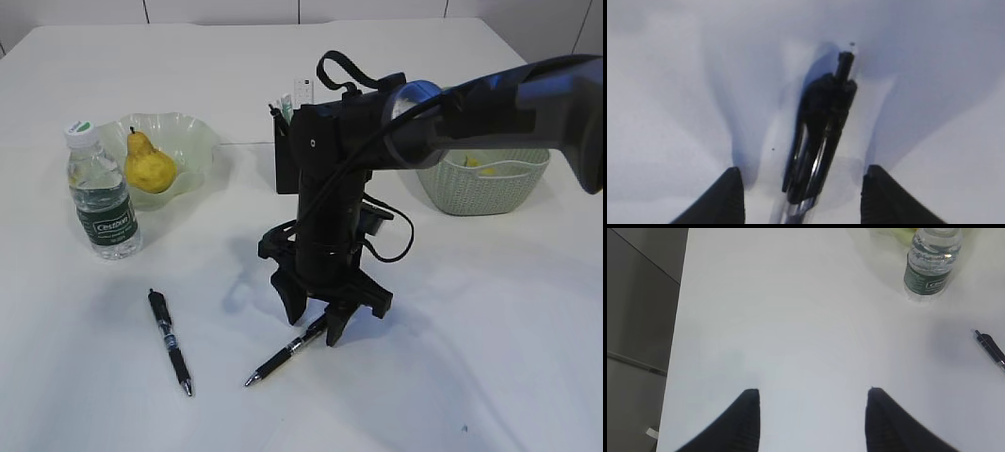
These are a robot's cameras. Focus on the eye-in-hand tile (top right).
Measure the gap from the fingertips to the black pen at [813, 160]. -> About 0.5 in
